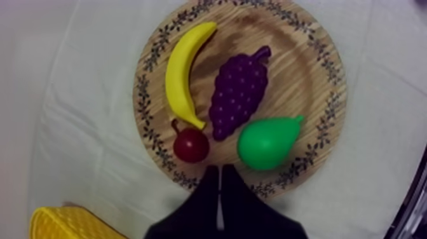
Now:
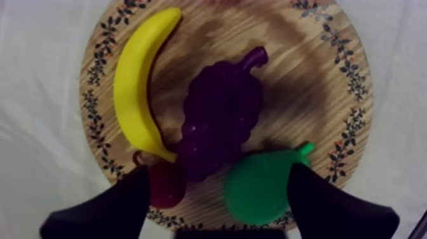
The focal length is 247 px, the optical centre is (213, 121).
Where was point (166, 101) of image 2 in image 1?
[201, 85]
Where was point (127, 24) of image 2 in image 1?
[178, 31]
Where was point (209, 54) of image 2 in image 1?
[233, 55]
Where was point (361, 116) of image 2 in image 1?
[338, 97]
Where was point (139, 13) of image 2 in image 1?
[187, 24]
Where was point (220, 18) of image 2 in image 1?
[241, 31]
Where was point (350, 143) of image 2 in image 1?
[331, 118]
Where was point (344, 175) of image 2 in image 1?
[328, 142]
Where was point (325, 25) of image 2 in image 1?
[309, 35]
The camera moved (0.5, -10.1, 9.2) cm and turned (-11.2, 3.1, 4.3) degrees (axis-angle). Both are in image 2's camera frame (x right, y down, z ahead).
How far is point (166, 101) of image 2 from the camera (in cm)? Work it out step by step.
In image 1: (201, 85)
Lens distortion: small
Without the rotation = (201, 85) rotated by (11.2, -3.1, -4.3) degrees = (182, 35)
Parallax in y = 35 - 101 = -66 px
Pixels from centre = 35 - 121 = -86 px
Depth = (focal length × move down - pixels from centre × move ahead) / parallax = (247 × (-10.1) - (-86) × 9.2) / (-66) = (-2494.7 - (-791.2)) / (-66) = -1703.5 / (-66) = 25.8 cm
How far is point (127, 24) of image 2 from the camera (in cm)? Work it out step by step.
In image 1: (178, 31)
Lens distortion: too large to triangulate
Depth by eye ≈ 23.8 cm
